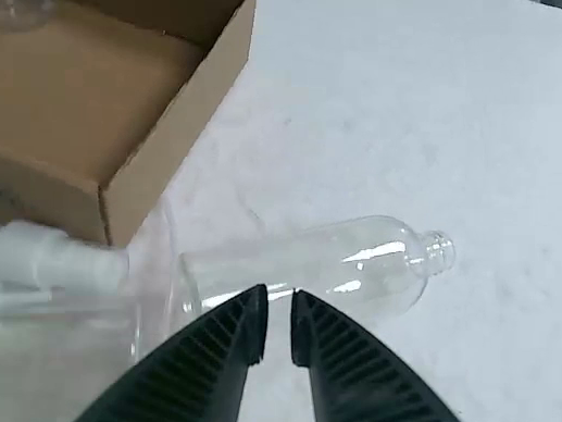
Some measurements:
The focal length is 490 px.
Which one is closer up, the white worktop near (509, 128) or the spot at (391, 272)? Answer in a sentence.
Comparing how far the white worktop near (509, 128) and the spot at (391, 272) are from the camera, the nearer is the spot at (391, 272).
Between the spot at (371, 231) and the spot at (92, 295), which is nearer the lens? Answer in a sentence.
Between the spot at (92, 295) and the spot at (371, 231), the one that comes first in depth is the spot at (92, 295).
So how far away from us is the spot at (454, 174) in this picture, in inches? Answer in a sentence.
In camera coordinates, the spot at (454, 174) has a depth of 10.7 inches.
What distance separates the spot at (519, 262) from the camera, in inches? Answer in a sentence.
The distance from the camera to the spot at (519, 262) is 9.7 inches.
More than 5 inches between the camera and the spot at (379, 163)?
yep
I want to know how far the spot at (25, 37) is from the camera. Answer in inches. Answer in a sentence.
From where the picture was taken, the spot at (25, 37) is about 10.7 inches away.
